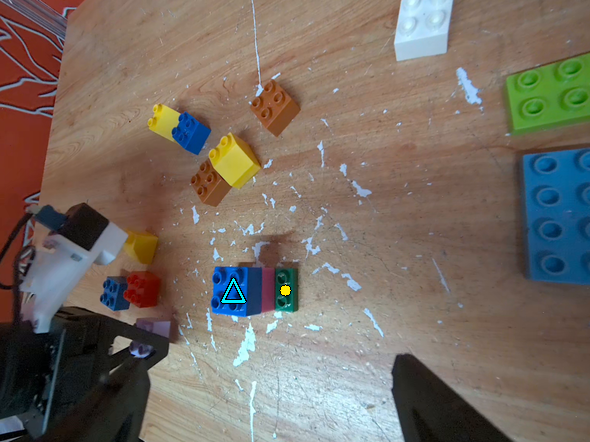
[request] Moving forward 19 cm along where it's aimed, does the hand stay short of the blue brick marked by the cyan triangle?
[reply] No
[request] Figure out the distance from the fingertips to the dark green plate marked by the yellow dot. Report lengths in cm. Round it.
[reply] 11
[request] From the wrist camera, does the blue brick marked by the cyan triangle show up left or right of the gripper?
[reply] left
